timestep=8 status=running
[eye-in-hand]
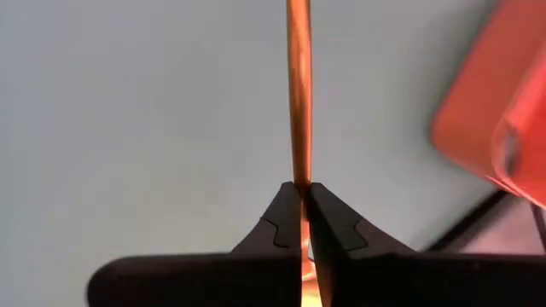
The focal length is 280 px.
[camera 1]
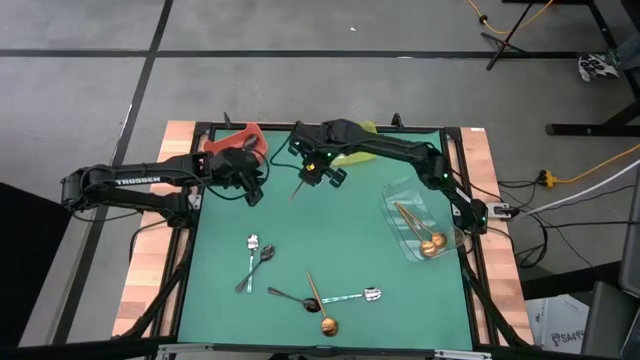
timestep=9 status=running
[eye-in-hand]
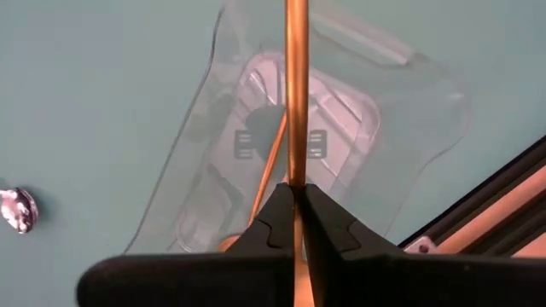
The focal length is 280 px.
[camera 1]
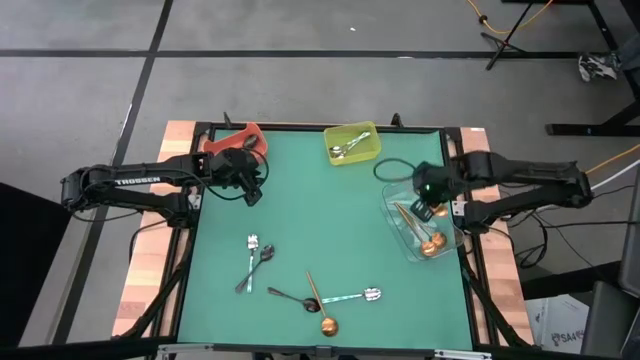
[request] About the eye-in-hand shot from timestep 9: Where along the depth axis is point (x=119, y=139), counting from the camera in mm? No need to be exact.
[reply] 286 millimetres
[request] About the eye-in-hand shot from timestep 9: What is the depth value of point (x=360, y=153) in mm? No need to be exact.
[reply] 283 millimetres
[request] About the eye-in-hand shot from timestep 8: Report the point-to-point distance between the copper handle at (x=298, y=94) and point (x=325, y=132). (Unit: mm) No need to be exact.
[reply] 164 millimetres
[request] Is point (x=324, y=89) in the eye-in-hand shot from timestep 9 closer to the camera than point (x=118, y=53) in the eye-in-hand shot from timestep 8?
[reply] no
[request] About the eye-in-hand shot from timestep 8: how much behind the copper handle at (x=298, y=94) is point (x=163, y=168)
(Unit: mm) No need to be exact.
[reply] 122 millimetres
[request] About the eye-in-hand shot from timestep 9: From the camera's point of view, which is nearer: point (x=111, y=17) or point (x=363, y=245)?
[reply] point (x=363, y=245)
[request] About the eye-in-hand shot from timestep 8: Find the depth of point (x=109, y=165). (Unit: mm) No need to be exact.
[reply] 205 millimetres
